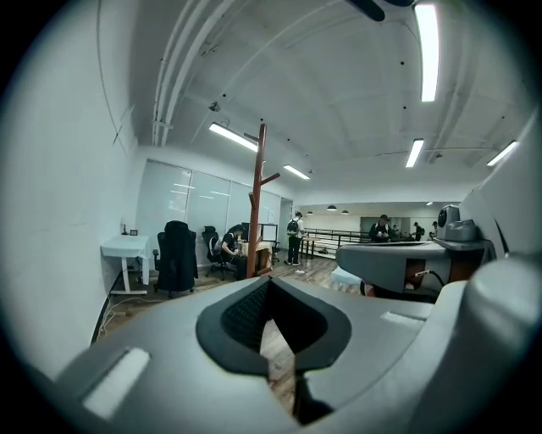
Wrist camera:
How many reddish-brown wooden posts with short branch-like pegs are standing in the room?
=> There is one reddish-brown wooden post with pegs.
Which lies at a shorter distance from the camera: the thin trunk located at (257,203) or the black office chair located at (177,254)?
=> The thin trunk
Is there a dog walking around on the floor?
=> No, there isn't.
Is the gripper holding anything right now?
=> No, the gripper doesn't appear to be holding anything.
